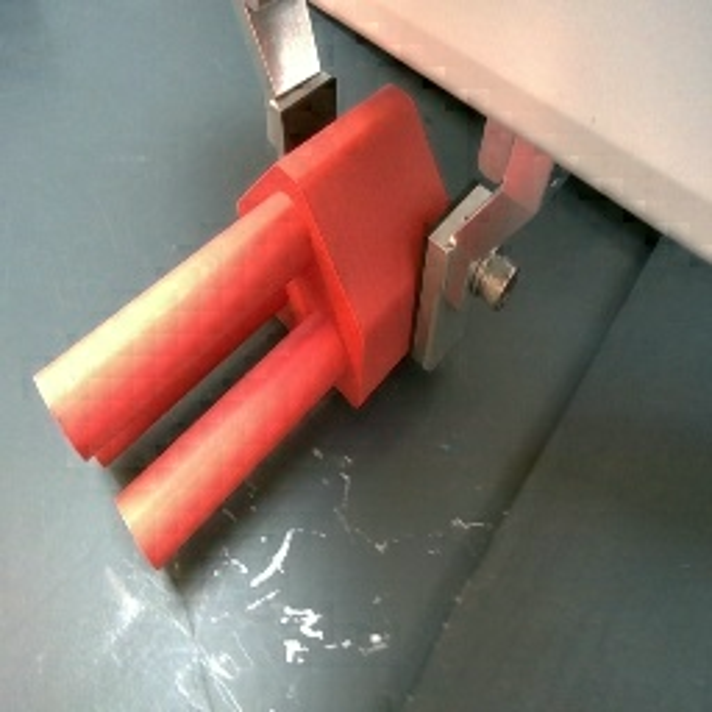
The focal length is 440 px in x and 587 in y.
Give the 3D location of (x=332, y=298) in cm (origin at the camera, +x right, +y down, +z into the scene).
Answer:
(-0.4, -1.1, 10.9)

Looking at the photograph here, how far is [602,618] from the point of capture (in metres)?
0.085

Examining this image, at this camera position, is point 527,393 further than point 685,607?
Yes

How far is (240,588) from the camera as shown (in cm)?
11.0

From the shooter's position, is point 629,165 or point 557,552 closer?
point 629,165

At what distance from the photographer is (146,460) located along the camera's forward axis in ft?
0.402

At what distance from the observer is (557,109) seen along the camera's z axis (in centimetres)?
6.8

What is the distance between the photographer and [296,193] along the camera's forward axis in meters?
0.102

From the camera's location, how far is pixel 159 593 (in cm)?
10.8

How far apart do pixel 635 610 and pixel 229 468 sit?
88 millimetres

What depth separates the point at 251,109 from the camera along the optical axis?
0.204m

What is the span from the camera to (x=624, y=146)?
63 millimetres

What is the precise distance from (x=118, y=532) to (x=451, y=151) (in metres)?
0.177

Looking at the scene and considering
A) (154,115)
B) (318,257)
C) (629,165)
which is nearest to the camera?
(629,165)

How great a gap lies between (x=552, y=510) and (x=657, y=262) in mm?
104

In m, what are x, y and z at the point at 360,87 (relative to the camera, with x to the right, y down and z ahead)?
(0.006, -0.103, 0.220)

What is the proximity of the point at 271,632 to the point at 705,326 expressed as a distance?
13.9 cm

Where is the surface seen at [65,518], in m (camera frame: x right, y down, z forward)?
(-0.075, 0.032, 0.113)

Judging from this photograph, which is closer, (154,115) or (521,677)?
(521,677)

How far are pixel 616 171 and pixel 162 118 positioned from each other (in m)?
0.188

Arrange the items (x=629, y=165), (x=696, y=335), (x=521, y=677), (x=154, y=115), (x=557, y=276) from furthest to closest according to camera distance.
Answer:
(x=154, y=115) > (x=557, y=276) > (x=696, y=335) > (x=521, y=677) > (x=629, y=165)

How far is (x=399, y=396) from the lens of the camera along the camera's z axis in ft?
0.459
